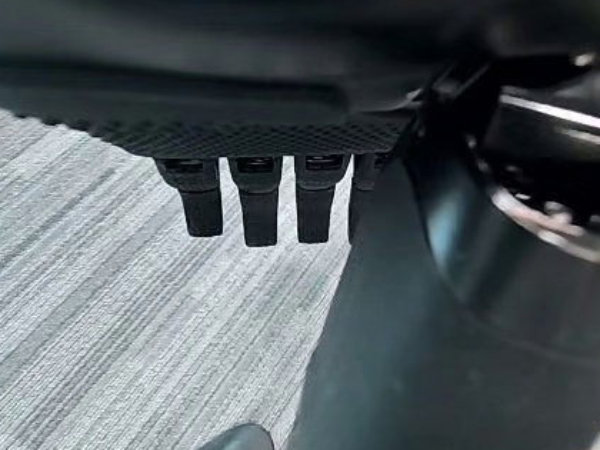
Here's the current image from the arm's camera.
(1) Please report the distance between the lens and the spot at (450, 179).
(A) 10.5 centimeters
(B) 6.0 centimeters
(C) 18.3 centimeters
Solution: (B)
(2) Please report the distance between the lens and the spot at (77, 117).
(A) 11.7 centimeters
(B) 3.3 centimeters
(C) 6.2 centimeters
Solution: (C)
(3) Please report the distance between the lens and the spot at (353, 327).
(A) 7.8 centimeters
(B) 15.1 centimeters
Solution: (A)
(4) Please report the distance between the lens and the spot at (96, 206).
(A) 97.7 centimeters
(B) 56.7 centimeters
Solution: (B)
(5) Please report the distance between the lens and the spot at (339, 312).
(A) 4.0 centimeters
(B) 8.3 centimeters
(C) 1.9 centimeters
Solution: (B)
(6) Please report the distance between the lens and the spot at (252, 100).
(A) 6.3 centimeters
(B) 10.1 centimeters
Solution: (A)
